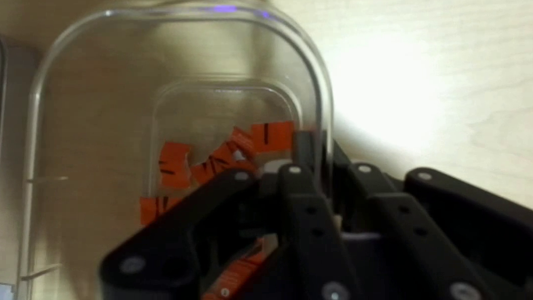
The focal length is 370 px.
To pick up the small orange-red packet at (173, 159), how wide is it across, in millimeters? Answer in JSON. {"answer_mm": 19}
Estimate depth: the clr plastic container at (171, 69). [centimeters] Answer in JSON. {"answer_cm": 24.9}
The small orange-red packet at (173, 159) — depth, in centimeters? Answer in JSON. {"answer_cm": 23.9}
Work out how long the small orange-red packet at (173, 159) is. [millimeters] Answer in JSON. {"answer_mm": 29}
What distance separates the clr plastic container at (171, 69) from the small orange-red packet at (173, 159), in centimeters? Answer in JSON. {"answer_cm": 6.1}
